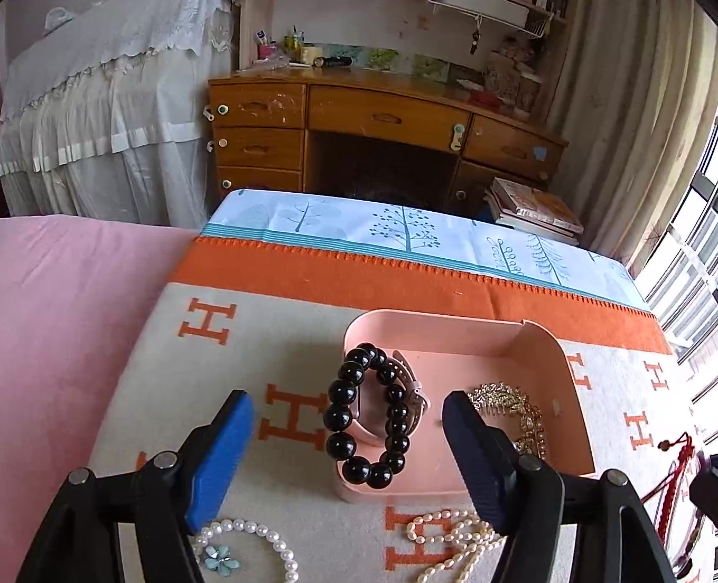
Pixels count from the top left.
The distance of the spot at pixel (227,579) from the pink tray at (457,328) is about 240 mm.
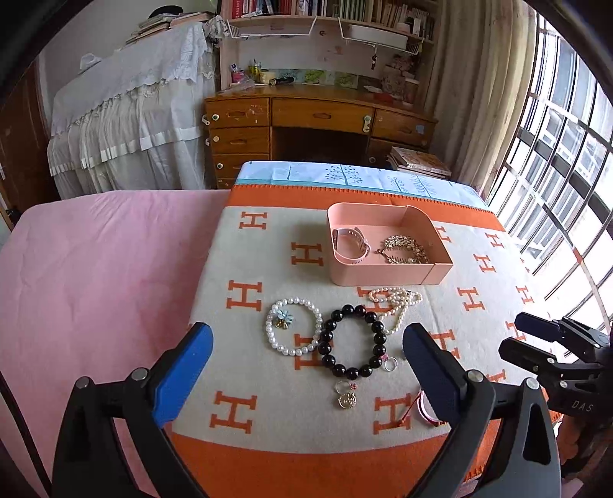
The distance of the pink watch at (351,245) from the blanket at (268,383) is about 234 mm.
